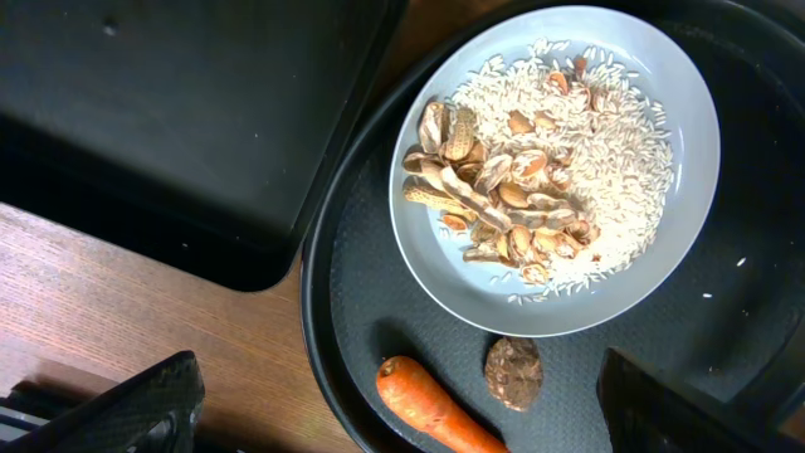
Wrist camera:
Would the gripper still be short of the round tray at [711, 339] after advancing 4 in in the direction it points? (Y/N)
Y.
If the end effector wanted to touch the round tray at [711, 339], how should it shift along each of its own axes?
Right 22 cm, down 13 cm, forward 15 cm.
